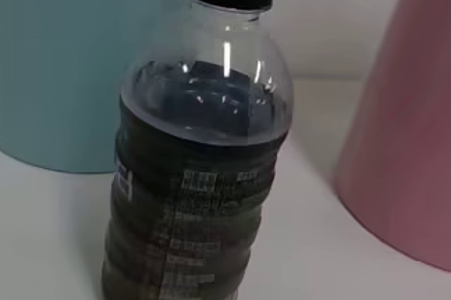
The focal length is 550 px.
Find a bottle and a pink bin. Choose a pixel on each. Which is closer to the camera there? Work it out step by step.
Bottle: at (198, 142), depth ≈ 19.4 cm
Pink bin: at (430, 152), depth ≈ 31.1 cm
Comparison: 19.4 < 31.1
Closer to the camera: bottle
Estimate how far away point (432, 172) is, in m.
0.31
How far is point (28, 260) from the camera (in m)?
0.29
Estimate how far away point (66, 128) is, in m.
0.34
